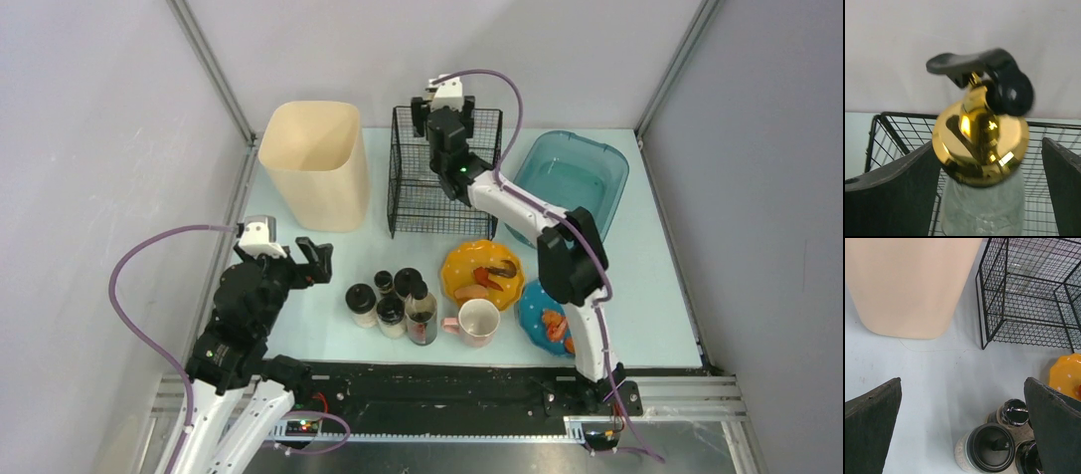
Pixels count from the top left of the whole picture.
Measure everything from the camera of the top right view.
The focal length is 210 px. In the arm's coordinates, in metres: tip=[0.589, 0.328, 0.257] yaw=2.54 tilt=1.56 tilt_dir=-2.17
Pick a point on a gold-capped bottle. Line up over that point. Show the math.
Gold-capped bottle: pixel (980, 147)
Spot straight below the gripper: (999, 222)
Gap right in the image: about -0.003 m
Gap up in the image: about -0.033 m (measured parallel to the ground, though from here the point appears above the landing spot)
Image right, in the arm's axes = (cos(yaw), sin(yaw)) = (cos(2.54), sin(2.54)) = (-0.824, 0.566)
Image up, in the arm's axes = (-sin(yaw), cos(yaw)) = (-0.566, -0.824)
Move = gap right * image right + gap up * image up = -0.003 * (-0.824, 0.566) + (-0.033) * (-0.566, -0.824) = (0.021, 0.025) m
Target = tip + move = (0.589, 0.328) + (0.021, 0.025) = (0.610, 0.353) m
Length of the move = sqrt(0.021^2 + 0.025^2) = 0.033 m
Lined up before the move (within 0.02 m)? 0.033 >= 0.02, so no
